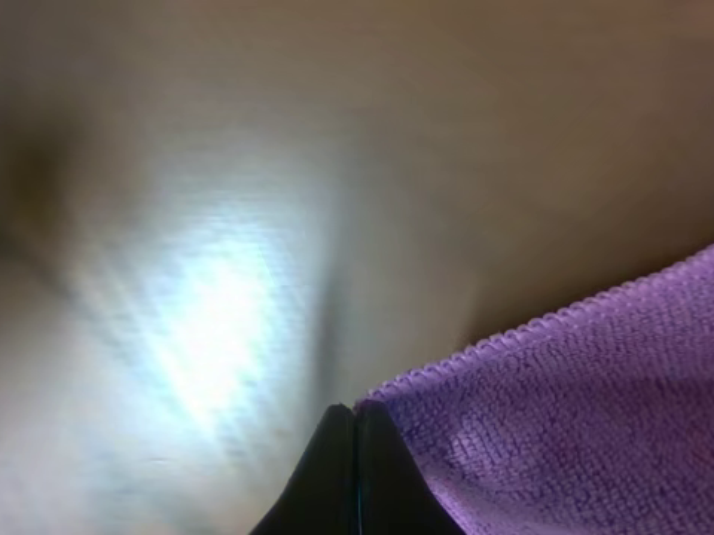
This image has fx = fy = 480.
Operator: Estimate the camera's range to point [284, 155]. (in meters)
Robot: Approximately 0.139 meters.
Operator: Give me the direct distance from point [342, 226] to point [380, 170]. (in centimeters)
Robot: Approximately 1.9 centimeters.
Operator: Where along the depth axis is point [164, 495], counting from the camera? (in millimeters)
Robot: Approximately 159 millimeters.
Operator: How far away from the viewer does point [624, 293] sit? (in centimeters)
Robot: Approximately 12.1 centimeters.
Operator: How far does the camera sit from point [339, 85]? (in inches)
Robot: Approximately 5.2 inches.
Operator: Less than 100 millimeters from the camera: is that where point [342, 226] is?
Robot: No.
